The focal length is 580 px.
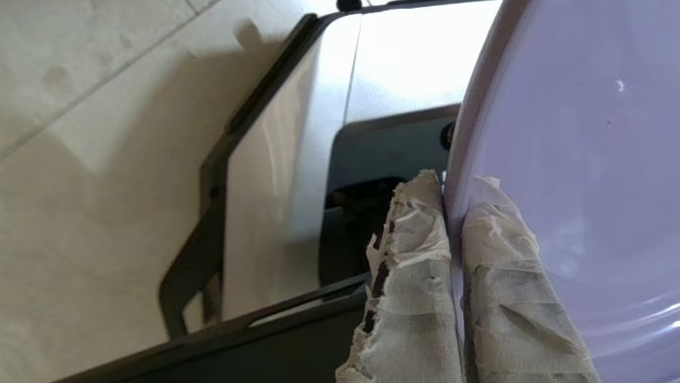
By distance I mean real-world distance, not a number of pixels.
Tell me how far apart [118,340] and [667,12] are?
0.726 m

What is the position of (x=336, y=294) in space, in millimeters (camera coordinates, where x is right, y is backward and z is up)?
(-2, -339, -61)

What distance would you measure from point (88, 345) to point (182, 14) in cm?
40.7

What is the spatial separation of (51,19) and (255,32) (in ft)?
0.677

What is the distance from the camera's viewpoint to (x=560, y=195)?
162 millimetres

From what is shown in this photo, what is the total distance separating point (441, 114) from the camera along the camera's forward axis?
530mm

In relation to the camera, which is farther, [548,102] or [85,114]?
[85,114]

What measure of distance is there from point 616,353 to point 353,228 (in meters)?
0.387

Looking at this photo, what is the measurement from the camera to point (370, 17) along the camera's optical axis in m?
0.487

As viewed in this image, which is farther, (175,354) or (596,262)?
(175,354)

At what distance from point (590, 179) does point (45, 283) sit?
673mm

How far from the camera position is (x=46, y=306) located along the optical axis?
2.280 ft

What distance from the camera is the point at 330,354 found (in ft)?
1.026

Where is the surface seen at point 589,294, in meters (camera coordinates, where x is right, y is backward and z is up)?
(0.083, -0.183, -0.034)

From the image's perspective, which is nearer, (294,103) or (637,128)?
(637,128)

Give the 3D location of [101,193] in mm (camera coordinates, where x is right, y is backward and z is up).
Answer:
(-269, -687, -3)

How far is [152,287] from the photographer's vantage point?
0.731m

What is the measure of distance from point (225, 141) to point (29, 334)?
378mm

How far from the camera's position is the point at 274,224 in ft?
1.669

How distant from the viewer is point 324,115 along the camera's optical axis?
0.495 m

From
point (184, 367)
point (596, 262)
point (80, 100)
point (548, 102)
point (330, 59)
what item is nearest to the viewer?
point (548, 102)

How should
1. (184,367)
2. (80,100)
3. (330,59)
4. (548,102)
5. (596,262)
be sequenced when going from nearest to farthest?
(548,102) < (596,262) < (184,367) < (330,59) < (80,100)

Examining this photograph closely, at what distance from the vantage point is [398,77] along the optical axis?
50.7 cm
